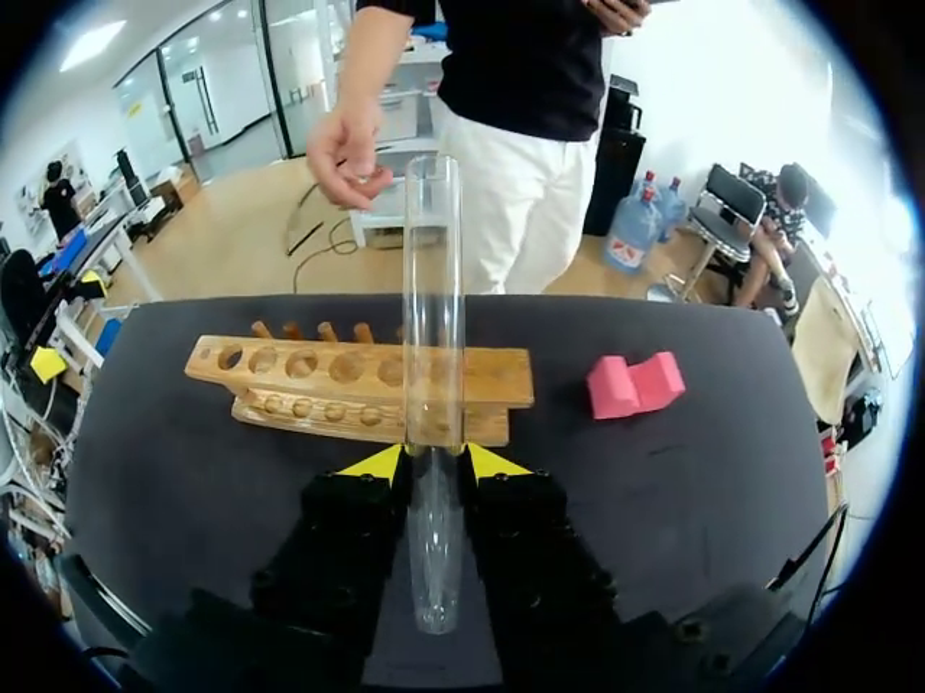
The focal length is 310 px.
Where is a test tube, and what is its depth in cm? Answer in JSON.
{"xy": [435, 318], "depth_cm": 10.4}
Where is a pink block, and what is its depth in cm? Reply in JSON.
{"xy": [656, 376], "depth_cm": 22.0}
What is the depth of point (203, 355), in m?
0.17
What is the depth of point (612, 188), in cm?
136.2
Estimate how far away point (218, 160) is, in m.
2.70
